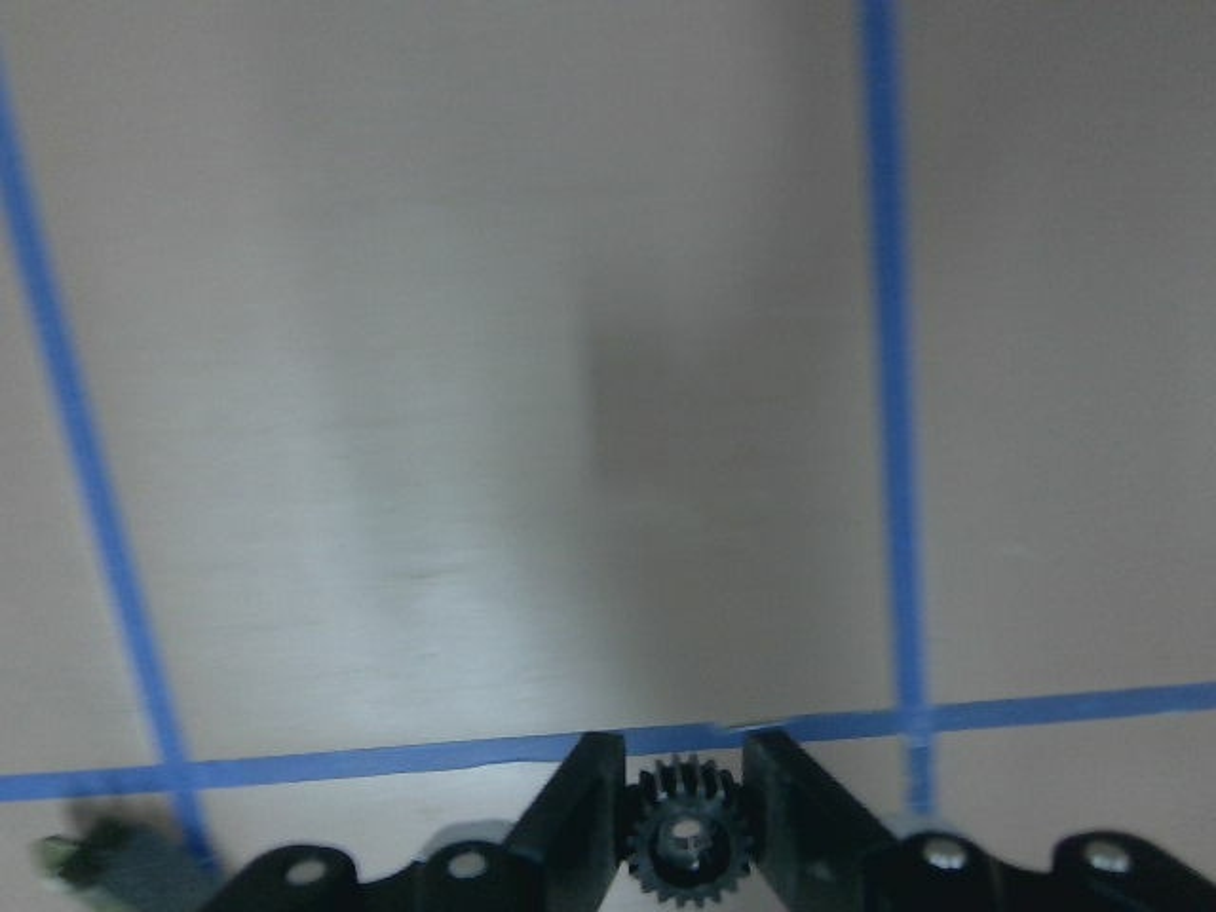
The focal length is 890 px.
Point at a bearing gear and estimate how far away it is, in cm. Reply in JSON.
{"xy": [690, 844], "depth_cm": 14.4}
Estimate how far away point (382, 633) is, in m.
0.286
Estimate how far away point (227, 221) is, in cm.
24.7
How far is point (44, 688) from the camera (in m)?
0.291
